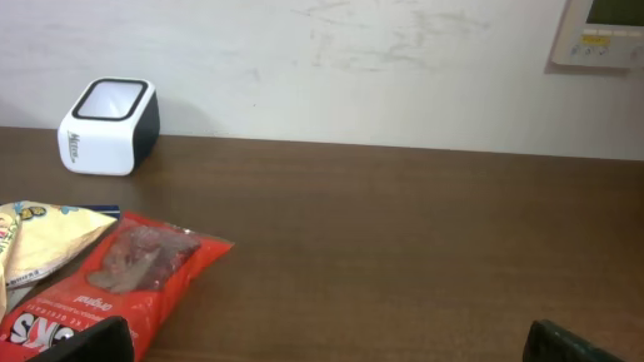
Measured from the camera, the spot at pixel (619, 26) is 0.552m away.
Measured from the camera, the spot at pixel (618, 3) is 0.538m away.
Measured from the camera, the spot at pixel (19, 93) is 0.600m away.
Measured from the camera, the spot at pixel (323, 192) is 0.500m away.
Measured from the camera, the spot at pixel (276, 107) is 0.611m away.
